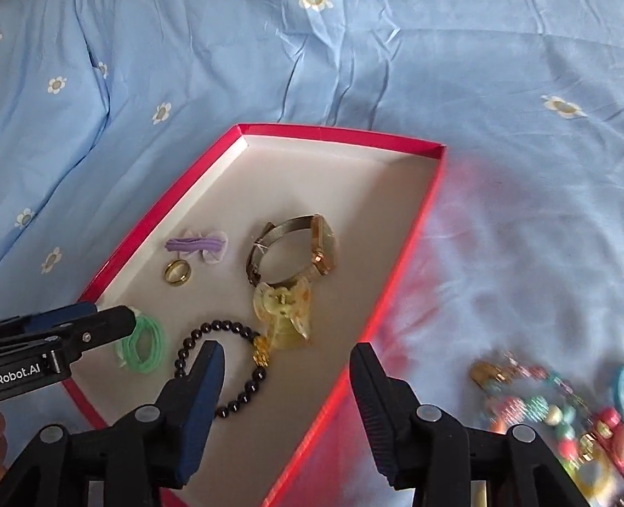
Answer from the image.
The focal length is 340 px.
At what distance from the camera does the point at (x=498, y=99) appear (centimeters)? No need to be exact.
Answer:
27 cm.
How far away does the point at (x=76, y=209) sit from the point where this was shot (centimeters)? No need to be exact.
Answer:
43 cm.
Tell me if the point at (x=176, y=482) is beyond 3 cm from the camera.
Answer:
Yes.
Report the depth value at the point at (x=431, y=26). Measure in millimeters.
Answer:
322 mm.
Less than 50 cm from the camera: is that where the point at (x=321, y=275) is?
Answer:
Yes.
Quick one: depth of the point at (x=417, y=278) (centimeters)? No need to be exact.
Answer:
20 cm.
